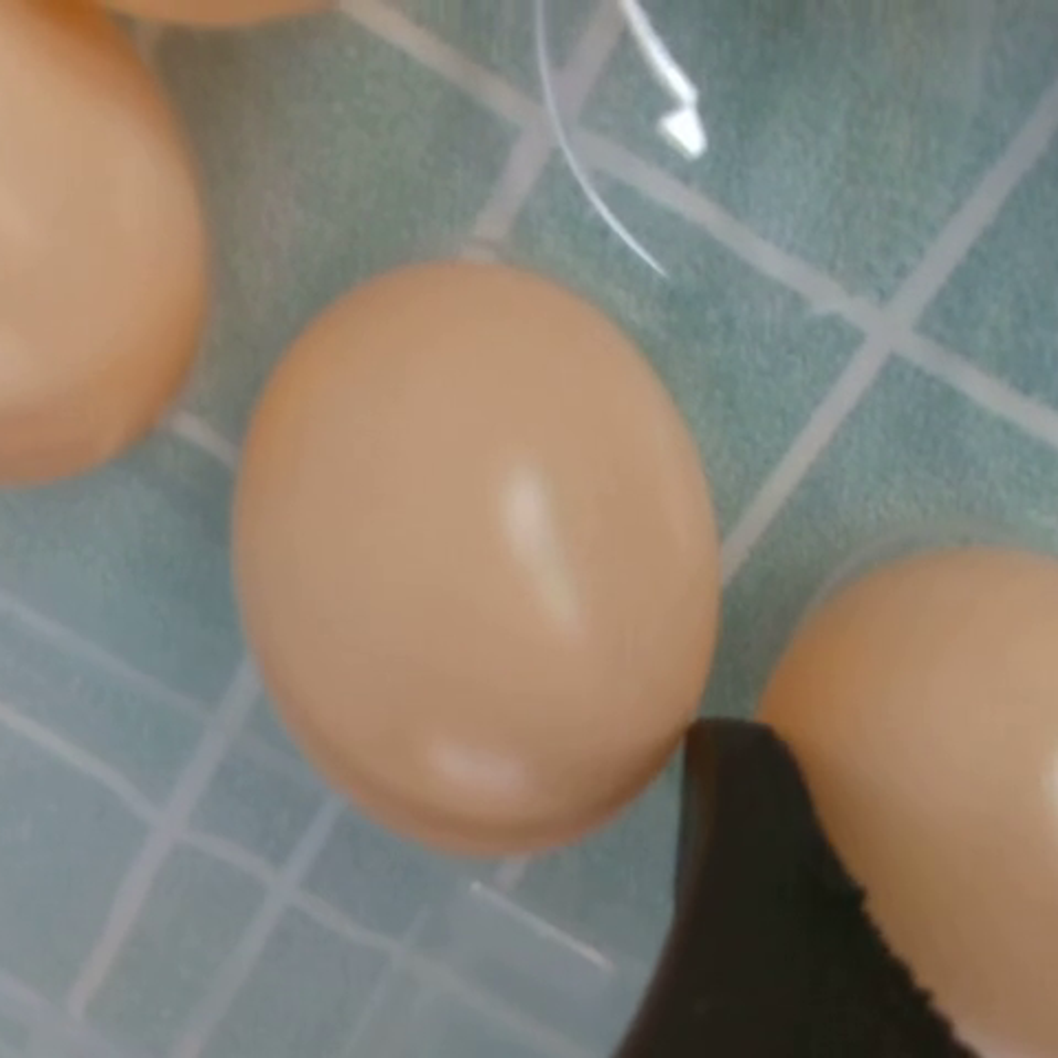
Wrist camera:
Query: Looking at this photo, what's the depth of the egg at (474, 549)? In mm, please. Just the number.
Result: 108
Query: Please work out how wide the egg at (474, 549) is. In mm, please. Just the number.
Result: 42
